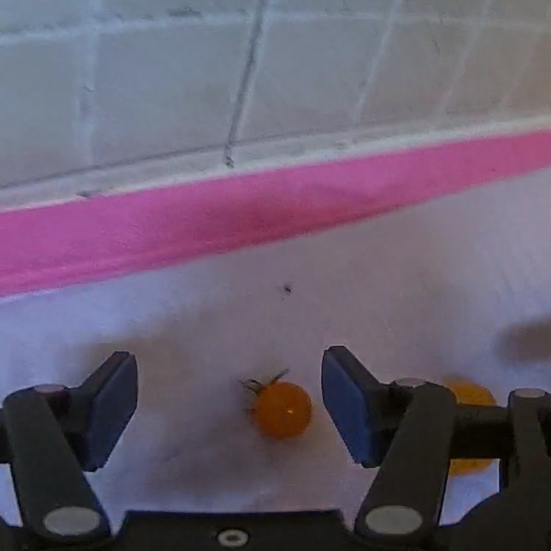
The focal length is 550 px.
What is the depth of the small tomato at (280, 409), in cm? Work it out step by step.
Real span ~ 2.5 cm
Edges: (273, 376), (287, 440)
Span in the image = sqrt((287 - 273)**2 + (440 - 376)**2) = 66 px
Distance from the camera = focal length * real span / span in the image = 550 * 2.5 / 66 = 20.8 cm
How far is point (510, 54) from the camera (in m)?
0.321
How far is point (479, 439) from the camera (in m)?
0.088
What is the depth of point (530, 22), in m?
0.305
